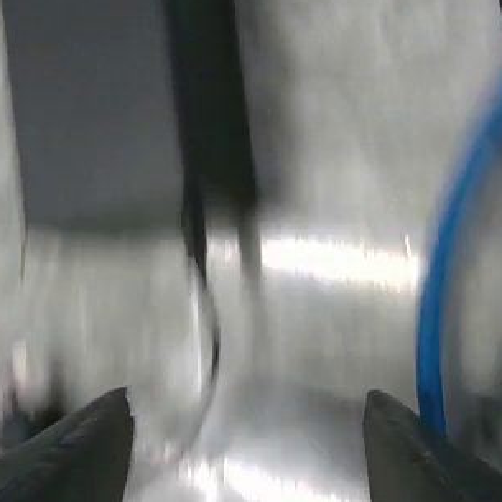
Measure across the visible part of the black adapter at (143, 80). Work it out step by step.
True span ≈ 6.5 cm
Edges: (12, 95), (241, 69)
Apparent span = √((241 − 12)² + (95 − 69)²) = 230 px
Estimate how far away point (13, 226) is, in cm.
23.5
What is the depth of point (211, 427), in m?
0.200
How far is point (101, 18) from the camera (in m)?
0.169
